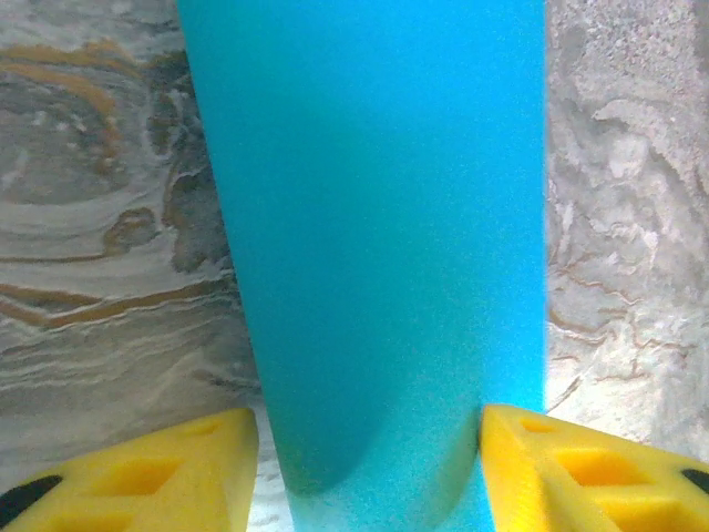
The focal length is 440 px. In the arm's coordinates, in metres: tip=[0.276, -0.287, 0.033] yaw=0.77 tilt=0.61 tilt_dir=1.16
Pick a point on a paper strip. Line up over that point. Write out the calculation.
Paper strip: at (377, 222)
Going straight down, the gripper lands at: (366, 430)
Offset right in the image ≈ 0.003 m
Offset up in the image ≈ 0.045 m
Image right, in the arm's axes = (cos(yaw), sin(yaw)) = (cos(0.77), sin(0.77)) = (0.718, 0.696)
Image up, in the arm's axes = (-sin(yaw), cos(yaw)) = (-0.696, 0.718)
Move = offset right * image right + offset up * image up = 0.003 * (0.718, 0.696) + 0.045 * (-0.696, 0.718) = (-0.029, 0.034) m
Goal = tip + move = (0.276, -0.287) + (-0.029, 0.034) = (0.247, -0.253) m
Distance to move = sqrt((-0.029)^2 + 0.034^2) = 0.045 m
Lined up before the move (within 0.02 m)? 0.045 >= 0.02, so no
